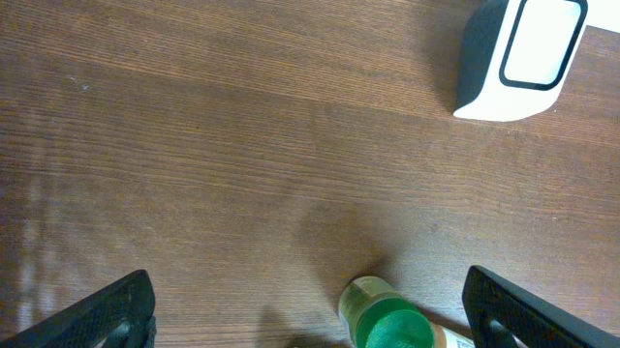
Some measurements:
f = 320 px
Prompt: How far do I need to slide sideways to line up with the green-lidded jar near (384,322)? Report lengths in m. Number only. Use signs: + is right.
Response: 0.063

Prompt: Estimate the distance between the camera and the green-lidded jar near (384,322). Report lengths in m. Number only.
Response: 0.271

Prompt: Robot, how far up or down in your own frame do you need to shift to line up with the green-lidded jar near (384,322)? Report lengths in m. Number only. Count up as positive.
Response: -0.162

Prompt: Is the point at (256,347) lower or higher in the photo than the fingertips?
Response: lower

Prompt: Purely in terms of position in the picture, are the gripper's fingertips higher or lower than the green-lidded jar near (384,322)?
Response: higher

